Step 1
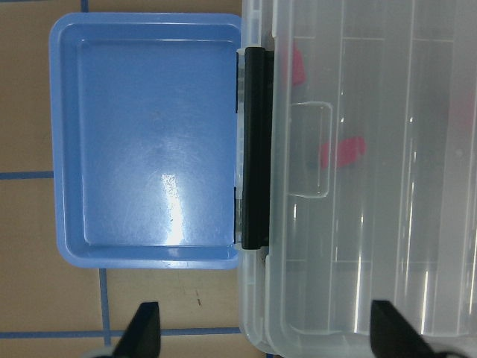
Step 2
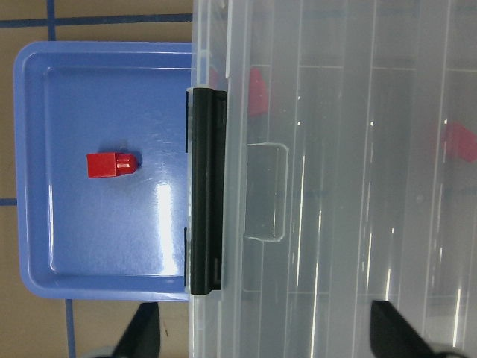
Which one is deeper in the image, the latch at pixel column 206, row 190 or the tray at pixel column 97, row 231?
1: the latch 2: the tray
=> 2
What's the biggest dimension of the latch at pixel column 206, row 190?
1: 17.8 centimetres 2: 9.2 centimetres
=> 1
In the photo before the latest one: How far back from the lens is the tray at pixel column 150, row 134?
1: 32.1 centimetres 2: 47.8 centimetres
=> 2
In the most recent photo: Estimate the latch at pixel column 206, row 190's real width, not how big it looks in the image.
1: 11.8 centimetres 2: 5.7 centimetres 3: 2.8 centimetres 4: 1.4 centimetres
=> 3
